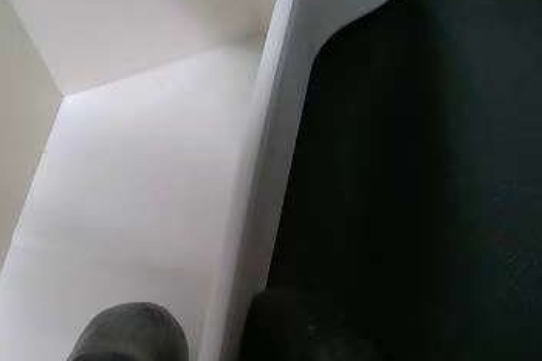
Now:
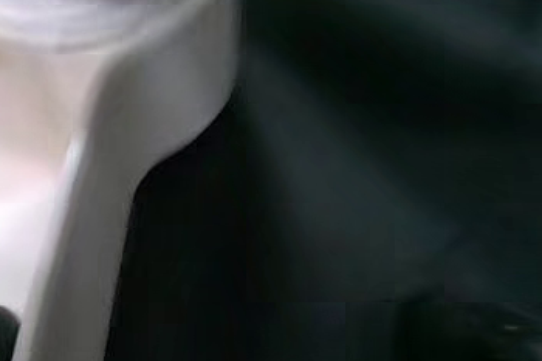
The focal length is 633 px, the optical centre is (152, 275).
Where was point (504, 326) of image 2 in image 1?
on the gripper
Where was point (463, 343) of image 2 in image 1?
on the gripper
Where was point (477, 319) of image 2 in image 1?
on the gripper
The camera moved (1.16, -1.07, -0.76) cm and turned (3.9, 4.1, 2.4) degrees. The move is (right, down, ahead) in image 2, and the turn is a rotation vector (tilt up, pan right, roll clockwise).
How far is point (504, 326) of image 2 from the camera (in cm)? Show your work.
Same point in image 1: it moves with the camera, so can't triangulate
Depth by eye ≈ 7.7 cm
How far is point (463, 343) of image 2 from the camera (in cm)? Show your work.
Same point in image 1: it moves with the camera, so can't triangulate
Depth by eye ≈ 8.3 cm
